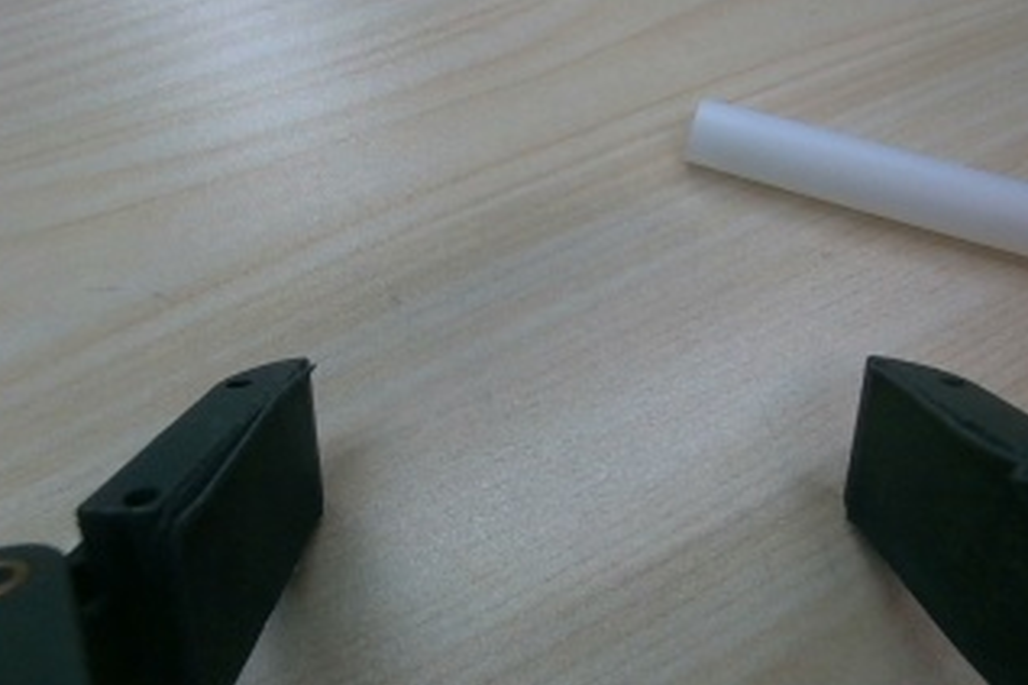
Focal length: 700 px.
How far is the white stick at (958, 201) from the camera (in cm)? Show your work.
Actual size ≈ 1.2 cm
Endpoints: (950, 234), (967, 169)
Apparent size = sqrt((967 - 950)^2 + (234 - 169)^2) = 67 px
Distance from the camera = focal length * actual size / apparent size = 700 * 1.2 / 67 = 12.5 cm
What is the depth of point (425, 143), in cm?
13.7
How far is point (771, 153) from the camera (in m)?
0.127
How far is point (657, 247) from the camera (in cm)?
12.5
